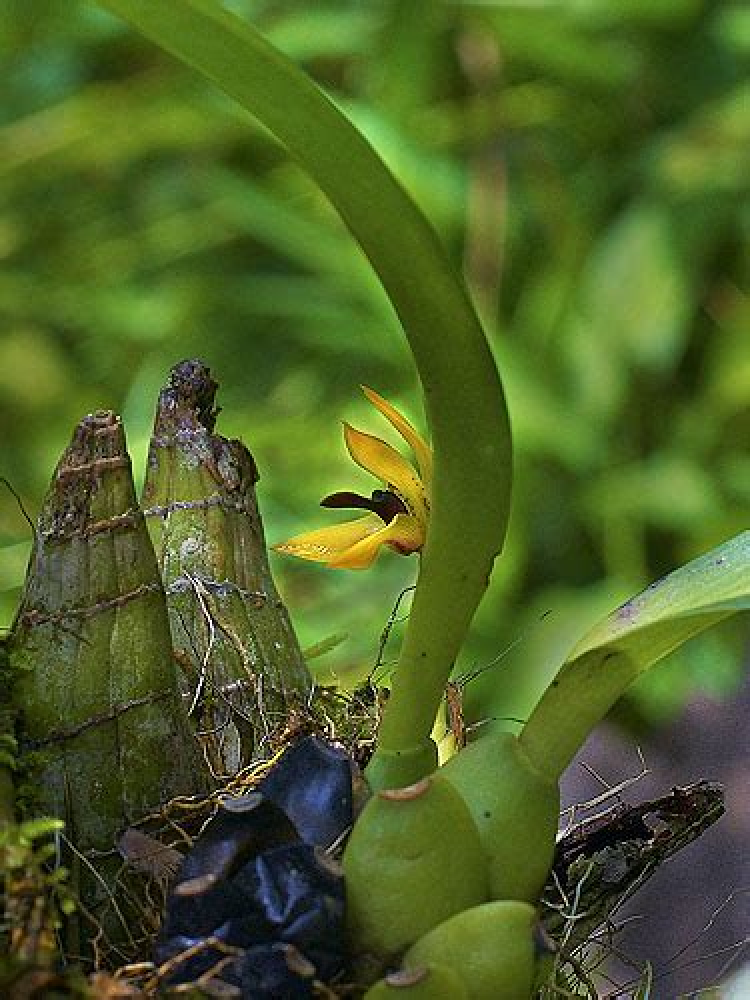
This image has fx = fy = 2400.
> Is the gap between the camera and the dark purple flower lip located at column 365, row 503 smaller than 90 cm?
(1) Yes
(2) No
(1)
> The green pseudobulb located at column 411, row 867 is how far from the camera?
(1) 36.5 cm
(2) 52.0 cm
(2)
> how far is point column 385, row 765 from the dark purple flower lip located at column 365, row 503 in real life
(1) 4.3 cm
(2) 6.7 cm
(2)
